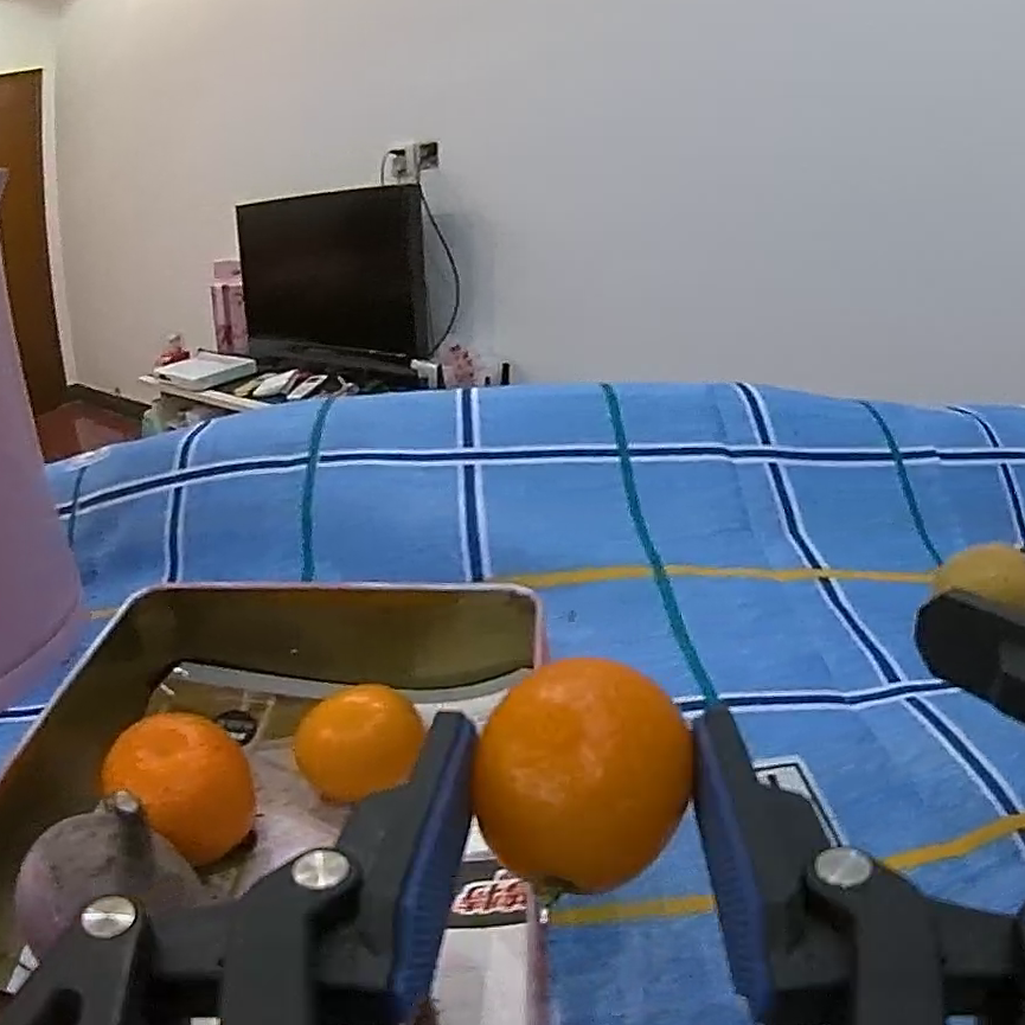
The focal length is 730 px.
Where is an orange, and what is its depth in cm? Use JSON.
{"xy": [587, 762], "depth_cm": 10.3}
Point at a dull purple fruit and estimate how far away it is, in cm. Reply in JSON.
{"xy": [100, 853], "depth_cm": 12.4}
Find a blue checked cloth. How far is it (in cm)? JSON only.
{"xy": [737, 543], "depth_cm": 33.2}
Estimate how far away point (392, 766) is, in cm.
19.5
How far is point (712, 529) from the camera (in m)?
0.338
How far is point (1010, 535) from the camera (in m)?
0.363
